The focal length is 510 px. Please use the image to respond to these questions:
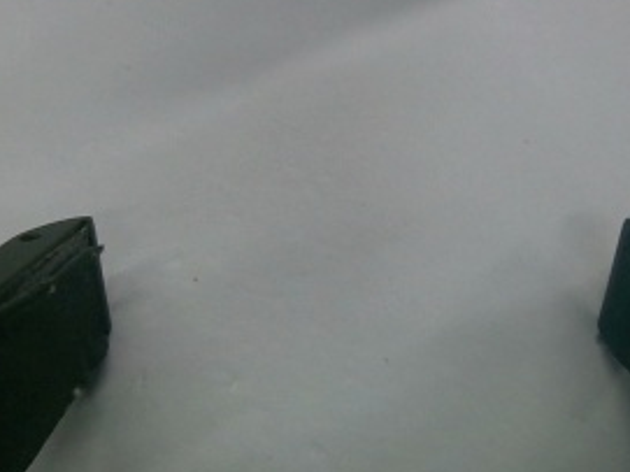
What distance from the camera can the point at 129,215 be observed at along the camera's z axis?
10.8cm

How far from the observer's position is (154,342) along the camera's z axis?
9.7 centimetres

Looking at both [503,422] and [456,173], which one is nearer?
[503,422]

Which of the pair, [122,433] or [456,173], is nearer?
[122,433]

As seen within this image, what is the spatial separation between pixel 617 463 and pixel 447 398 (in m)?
0.032

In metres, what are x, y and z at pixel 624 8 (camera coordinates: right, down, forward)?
(0.081, -0.059, 0.130)

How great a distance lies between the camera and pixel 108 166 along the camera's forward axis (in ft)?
0.370

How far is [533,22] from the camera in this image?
129 millimetres

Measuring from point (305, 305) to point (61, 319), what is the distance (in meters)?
0.044

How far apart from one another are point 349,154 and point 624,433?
7.7cm

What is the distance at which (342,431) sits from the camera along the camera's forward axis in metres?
0.091

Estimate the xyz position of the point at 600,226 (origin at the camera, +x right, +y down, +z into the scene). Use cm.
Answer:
(6.1, -0.2, 10.6)

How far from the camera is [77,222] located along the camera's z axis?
0.265 ft

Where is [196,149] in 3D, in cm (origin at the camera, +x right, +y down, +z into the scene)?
(-2.7, -1.9, 11.4)

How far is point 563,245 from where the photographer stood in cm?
10.4

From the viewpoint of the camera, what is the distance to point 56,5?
0.132 m

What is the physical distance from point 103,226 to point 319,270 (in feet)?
0.153

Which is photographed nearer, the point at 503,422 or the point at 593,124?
the point at 503,422

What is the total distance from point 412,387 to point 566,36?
97mm

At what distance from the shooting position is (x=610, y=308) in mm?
90

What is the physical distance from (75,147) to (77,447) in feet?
0.210
